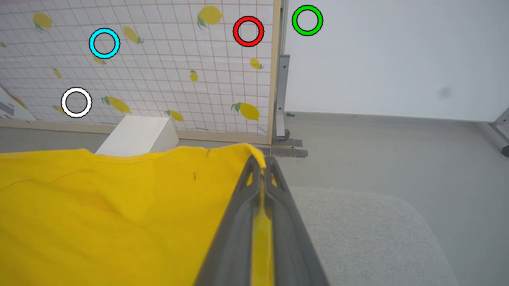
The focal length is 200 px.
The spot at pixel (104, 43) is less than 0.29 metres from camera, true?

Nope

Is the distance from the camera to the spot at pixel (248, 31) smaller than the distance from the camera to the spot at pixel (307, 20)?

Yep

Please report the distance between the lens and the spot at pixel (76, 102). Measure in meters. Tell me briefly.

Depth: 0.884 metres.

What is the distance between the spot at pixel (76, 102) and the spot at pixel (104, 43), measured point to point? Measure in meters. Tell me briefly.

roughly 0.408 metres

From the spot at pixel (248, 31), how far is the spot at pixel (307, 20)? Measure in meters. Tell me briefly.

Straight line: 0.278 metres.

